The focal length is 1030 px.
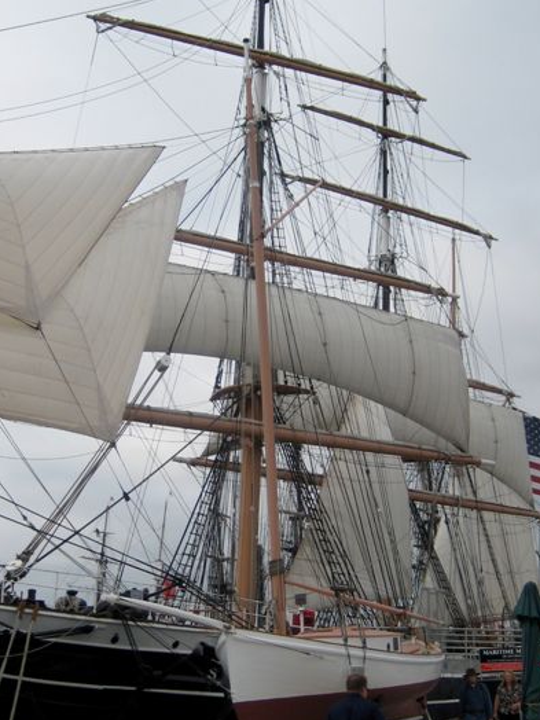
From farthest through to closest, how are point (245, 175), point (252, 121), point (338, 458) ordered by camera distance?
point (338, 458)
point (245, 175)
point (252, 121)

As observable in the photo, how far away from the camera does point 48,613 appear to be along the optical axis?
545 inches

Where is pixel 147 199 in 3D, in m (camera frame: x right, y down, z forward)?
(-1.90, -2.49, 15.98)

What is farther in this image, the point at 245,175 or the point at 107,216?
the point at 245,175

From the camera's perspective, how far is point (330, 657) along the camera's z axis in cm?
1390

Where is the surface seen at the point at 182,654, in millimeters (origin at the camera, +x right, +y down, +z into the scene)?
(-1300, 4352, 15168)

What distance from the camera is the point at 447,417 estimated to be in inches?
1510

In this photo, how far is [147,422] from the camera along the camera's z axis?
2641 centimetres

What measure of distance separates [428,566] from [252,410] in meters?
21.1

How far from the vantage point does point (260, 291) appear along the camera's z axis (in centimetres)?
1732

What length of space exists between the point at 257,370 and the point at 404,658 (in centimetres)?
1269

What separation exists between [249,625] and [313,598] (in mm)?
15972

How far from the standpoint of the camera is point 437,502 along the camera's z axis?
44.8 meters

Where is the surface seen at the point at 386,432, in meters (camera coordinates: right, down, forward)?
(4.83, 2.99, 42.93)

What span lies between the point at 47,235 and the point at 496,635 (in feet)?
92.9

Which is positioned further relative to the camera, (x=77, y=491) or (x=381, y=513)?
(x=381, y=513)

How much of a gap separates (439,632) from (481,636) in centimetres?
430

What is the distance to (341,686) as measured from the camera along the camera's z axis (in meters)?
14.0

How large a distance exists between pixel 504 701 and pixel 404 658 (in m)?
3.12

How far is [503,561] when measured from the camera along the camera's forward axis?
54.7 metres

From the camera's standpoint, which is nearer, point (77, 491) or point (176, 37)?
point (77, 491)

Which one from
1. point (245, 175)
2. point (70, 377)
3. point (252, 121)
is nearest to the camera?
point (70, 377)

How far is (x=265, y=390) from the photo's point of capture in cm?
1648
